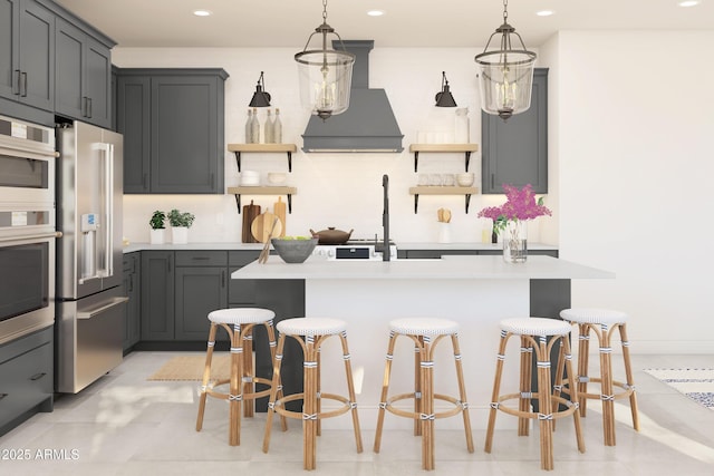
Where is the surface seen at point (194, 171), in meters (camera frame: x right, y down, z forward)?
(-1.47, -0.61, 5.77)

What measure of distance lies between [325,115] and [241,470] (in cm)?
179

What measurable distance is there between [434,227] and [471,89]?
53.7 inches

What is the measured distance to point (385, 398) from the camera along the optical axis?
10.3ft

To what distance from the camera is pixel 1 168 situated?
329 cm

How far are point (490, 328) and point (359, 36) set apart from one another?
10.5ft

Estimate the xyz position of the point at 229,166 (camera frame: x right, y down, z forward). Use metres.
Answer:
(-1.22, -0.68, 6.08)

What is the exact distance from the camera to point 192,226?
20.1 ft

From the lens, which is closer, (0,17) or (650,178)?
(0,17)

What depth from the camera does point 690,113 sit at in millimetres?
5539

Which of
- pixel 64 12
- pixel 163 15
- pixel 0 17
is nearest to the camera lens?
pixel 0 17

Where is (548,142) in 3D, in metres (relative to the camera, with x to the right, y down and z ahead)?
(1.74, -0.87, 5.79)

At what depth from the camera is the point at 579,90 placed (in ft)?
18.3

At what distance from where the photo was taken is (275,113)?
6023 millimetres

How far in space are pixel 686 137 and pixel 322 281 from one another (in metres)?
3.83

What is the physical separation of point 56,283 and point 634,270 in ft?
15.0

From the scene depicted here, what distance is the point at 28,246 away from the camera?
354 cm

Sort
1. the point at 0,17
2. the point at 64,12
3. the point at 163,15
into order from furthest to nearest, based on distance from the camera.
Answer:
the point at 163,15
the point at 64,12
the point at 0,17

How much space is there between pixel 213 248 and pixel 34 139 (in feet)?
6.88

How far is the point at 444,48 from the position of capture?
6.07m

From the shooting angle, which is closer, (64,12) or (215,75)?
(64,12)

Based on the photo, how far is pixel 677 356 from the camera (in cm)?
544

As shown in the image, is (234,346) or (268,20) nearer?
(234,346)
